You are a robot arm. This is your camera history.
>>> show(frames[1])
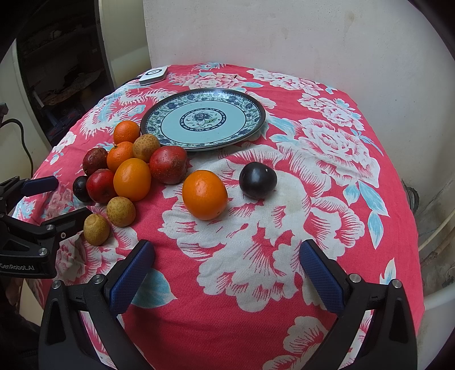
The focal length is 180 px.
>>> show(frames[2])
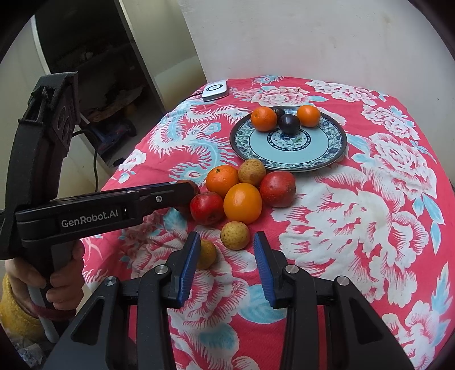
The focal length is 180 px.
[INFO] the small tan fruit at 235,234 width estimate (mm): 23
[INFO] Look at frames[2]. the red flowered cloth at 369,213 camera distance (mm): 121
